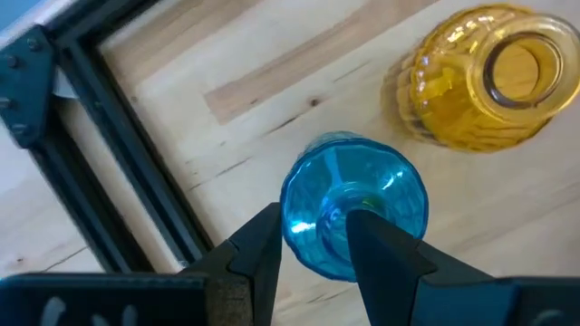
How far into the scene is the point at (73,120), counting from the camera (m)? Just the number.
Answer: 0.215
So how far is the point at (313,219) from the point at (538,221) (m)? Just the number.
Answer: 0.175
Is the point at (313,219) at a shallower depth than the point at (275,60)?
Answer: Yes.
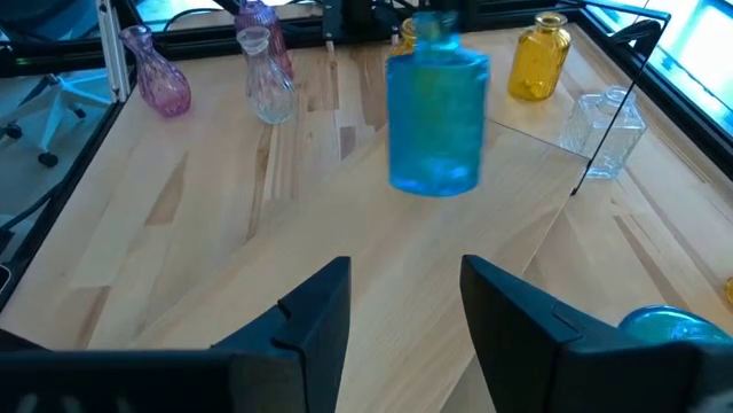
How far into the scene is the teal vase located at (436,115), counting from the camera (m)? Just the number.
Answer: 0.223
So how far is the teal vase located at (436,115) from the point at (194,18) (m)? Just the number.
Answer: 0.700
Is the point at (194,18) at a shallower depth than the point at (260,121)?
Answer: No.
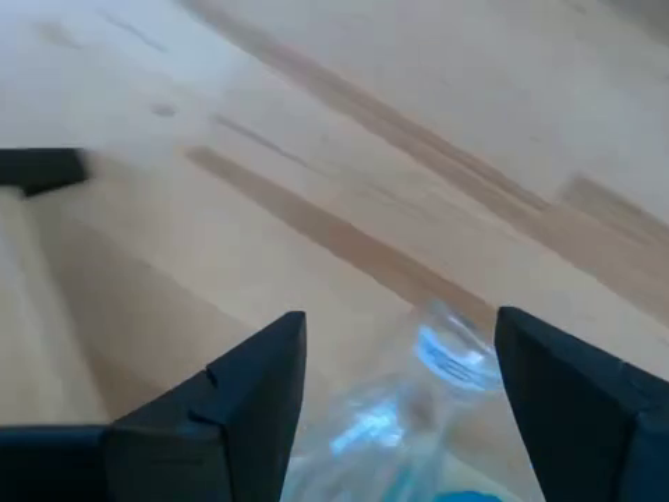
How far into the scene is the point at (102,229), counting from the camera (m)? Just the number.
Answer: 0.180
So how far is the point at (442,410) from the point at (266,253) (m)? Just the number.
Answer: 0.092
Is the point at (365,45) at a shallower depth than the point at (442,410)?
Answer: Yes.
